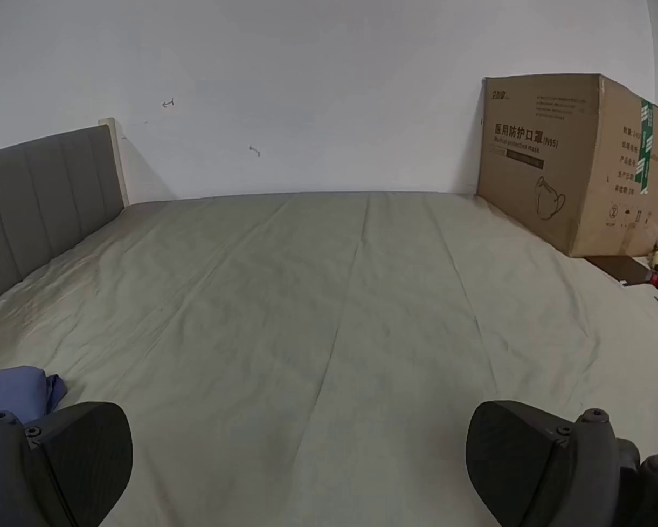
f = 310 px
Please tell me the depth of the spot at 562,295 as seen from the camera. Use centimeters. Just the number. 51.6
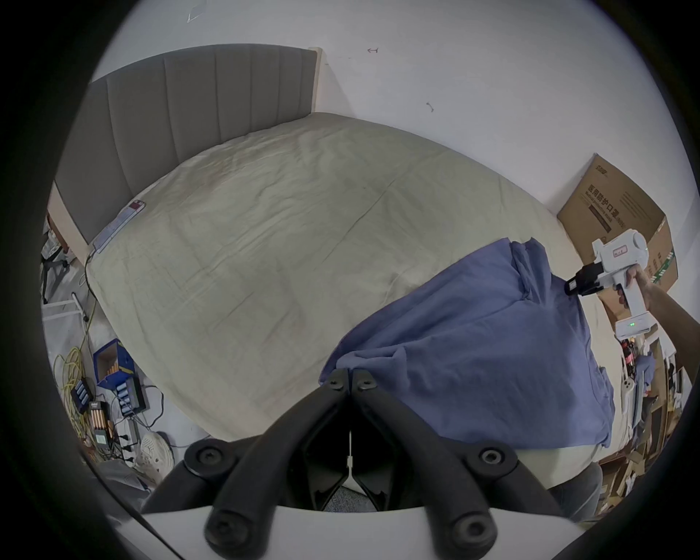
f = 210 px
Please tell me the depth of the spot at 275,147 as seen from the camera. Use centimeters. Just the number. 46.0
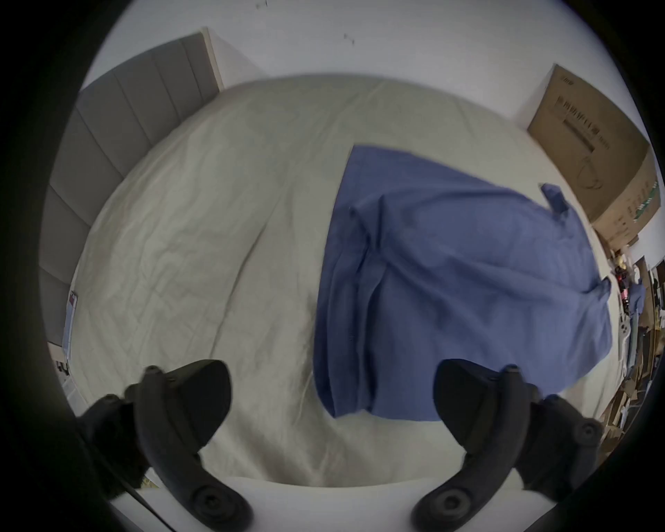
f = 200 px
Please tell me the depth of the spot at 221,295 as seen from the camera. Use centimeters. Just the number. 16.6
